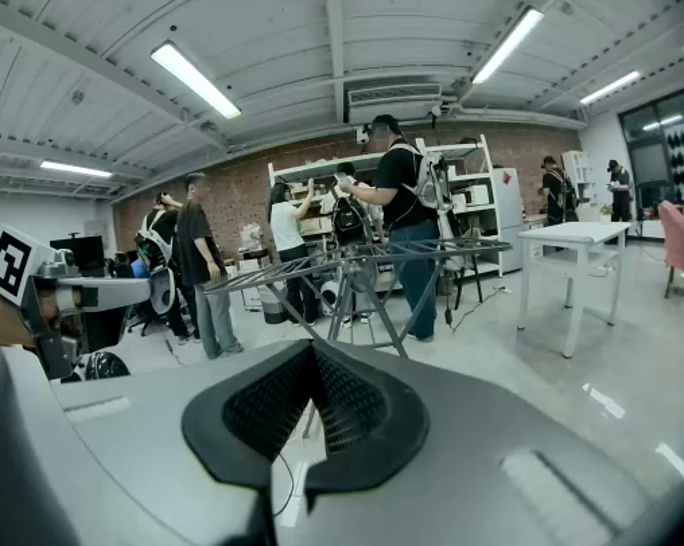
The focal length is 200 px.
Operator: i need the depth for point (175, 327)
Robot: 1.93 m
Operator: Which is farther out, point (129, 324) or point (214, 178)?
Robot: point (214, 178)
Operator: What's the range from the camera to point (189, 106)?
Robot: 1.59 m
